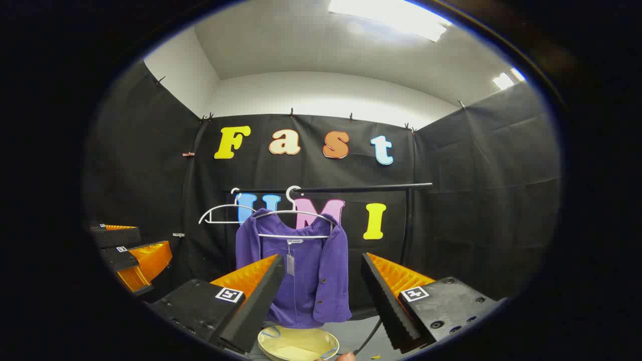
Q: Which is further off, the point at (x=317, y=283) or the point at (x=320, y=178)?
A: point at (x=320, y=178)
Q: For this image, determine the depth of the point at (x=344, y=163). Give it in cm. Roughly is fine. Just the number.
A: 115
Q: Is the point at (x=197, y=241) nearer to the point the photo was taken from than the point at (x=310, y=259)? Reply YES or NO.
A: NO
